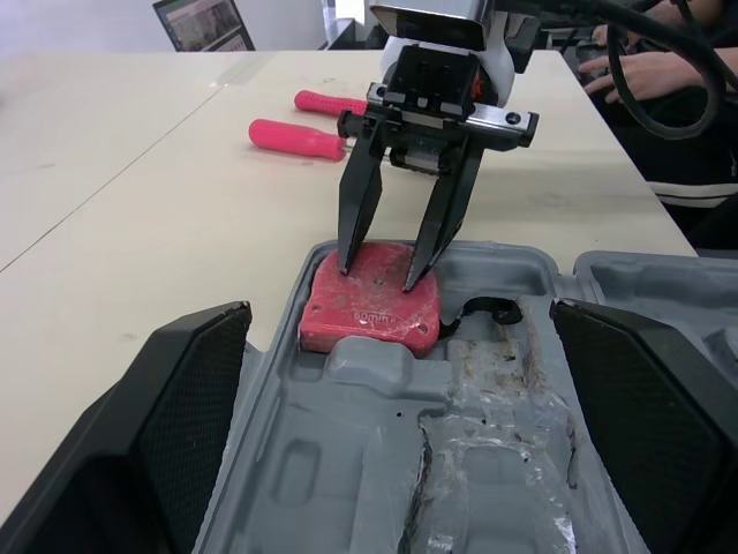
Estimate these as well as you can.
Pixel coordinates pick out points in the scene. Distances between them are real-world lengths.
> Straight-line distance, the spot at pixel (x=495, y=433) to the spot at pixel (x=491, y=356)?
Best guess: 1.4 in.
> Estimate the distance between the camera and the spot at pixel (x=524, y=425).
6.3 in.
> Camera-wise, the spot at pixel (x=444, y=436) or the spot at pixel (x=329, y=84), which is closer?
Pretty sure it's the spot at pixel (x=444, y=436).
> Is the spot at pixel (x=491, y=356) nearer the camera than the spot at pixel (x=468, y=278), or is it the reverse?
The spot at pixel (x=491, y=356) is closer to the camera.
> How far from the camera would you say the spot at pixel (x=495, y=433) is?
I'd say 6.3 in.
